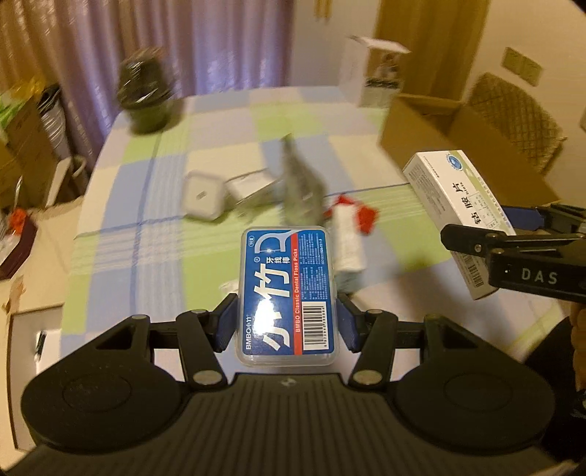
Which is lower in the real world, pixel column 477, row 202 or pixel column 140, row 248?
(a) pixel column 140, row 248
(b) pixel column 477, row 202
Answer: a
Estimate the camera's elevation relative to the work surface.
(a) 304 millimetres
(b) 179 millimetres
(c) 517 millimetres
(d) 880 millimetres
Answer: a
